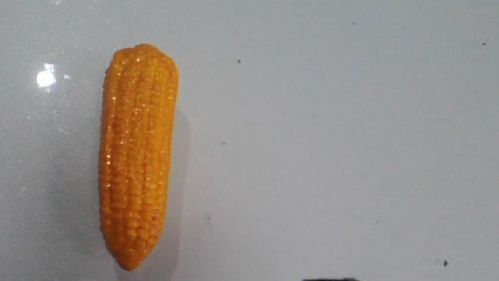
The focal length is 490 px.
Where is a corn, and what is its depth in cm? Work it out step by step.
Pixel: (142, 76)
Endpoints: (123, 267), (145, 44)
Span in the image = √((145 - 123)² + (267 - 44)²) = 224 px
Real span ≈ 13.5 cm
Depth = focal length · real span / span in the image = 490 · 13.5 / 224 = 29.5 cm
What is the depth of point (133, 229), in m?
0.274
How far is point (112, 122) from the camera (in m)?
0.287
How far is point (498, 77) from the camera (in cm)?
36.7
